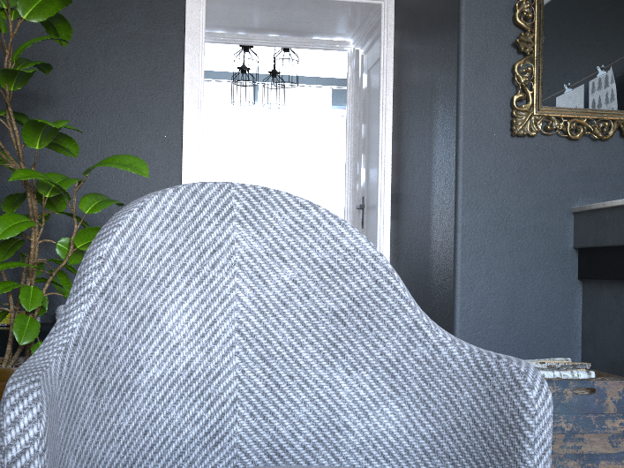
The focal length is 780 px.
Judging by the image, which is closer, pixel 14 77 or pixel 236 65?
pixel 14 77

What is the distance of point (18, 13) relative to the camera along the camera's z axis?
3.18 m

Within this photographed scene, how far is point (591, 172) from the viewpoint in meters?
3.32

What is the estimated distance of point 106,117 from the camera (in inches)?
163

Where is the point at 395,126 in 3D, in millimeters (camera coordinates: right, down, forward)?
(454, -580, 4257)

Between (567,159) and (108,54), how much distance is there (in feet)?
7.87

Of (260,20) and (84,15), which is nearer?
(84,15)

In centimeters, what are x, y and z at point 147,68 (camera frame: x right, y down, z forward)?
(-87, -88, 419)

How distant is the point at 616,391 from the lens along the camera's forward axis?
105 inches

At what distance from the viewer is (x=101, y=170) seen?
413 cm

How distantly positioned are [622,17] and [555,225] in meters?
0.93

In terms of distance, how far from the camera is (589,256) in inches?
126

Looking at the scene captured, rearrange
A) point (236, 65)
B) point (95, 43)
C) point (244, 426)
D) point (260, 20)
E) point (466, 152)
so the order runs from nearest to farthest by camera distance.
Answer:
point (244, 426), point (466, 152), point (95, 43), point (260, 20), point (236, 65)

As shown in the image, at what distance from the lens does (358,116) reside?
5268 mm

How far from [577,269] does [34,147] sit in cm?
226

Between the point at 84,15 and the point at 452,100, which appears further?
the point at 84,15

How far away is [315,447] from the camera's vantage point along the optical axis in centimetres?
111

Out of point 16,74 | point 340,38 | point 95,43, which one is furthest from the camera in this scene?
point 340,38

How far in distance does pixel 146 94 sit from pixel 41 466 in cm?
365

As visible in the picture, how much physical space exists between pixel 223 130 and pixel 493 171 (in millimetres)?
5834

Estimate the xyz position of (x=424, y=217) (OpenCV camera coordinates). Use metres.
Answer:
(0.53, -0.08, 3.66)

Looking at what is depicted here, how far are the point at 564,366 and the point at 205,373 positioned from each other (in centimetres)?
216

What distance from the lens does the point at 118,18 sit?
13.7 ft
